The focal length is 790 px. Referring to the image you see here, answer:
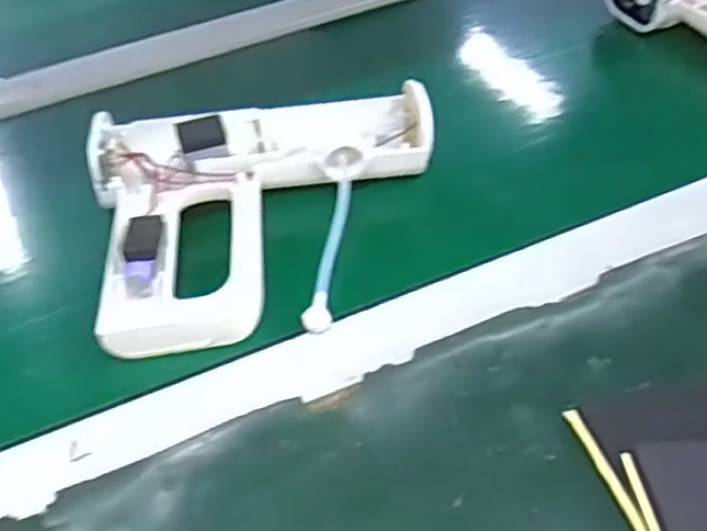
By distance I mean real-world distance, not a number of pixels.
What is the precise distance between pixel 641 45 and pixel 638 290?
0.953ft

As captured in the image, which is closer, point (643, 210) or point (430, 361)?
point (430, 361)

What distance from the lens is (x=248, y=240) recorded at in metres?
0.452

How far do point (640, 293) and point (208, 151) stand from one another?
0.862ft

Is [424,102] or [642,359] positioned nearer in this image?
[642,359]

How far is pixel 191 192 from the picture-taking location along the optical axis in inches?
18.84

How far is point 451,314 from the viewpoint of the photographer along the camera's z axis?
1.560 ft

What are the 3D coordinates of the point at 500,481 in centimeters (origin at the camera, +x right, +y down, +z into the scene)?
(6.5, 9.9, 37.4)

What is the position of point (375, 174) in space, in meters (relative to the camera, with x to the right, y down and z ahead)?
(0.012, -0.057, 0.505)

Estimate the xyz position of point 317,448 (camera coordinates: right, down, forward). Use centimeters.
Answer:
(-1.8, 8.6, 37.2)

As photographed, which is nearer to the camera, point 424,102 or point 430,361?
point 430,361

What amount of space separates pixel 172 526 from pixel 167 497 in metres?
0.013

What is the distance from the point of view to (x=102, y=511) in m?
0.340

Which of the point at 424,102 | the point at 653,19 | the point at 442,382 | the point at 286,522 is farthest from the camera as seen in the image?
the point at 653,19

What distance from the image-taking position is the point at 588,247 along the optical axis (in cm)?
48.1

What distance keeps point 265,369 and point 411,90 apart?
199 mm

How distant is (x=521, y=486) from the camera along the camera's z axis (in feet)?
1.223

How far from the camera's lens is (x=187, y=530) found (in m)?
0.336

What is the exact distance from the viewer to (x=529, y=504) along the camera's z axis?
367 mm

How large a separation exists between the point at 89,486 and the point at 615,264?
30.6 cm

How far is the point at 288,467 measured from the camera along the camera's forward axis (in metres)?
0.363

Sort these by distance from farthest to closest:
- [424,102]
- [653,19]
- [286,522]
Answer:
1. [653,19]
2. [424,102]
3. [286,522]

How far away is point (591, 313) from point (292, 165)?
0.195 m
